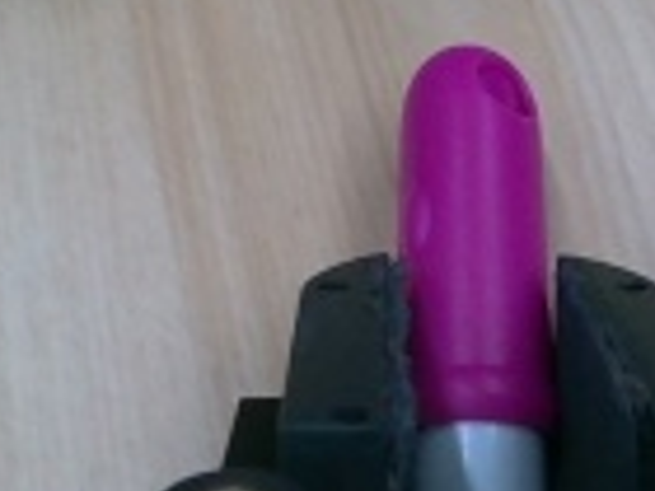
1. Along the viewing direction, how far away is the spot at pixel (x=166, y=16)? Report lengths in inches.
5.5 in
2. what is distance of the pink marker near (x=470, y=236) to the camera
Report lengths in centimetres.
9.5 cm
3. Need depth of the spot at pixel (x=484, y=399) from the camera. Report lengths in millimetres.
88 mm
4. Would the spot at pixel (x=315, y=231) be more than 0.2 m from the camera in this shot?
No
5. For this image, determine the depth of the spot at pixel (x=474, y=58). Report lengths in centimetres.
10.7 cm
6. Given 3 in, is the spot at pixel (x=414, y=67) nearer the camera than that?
No
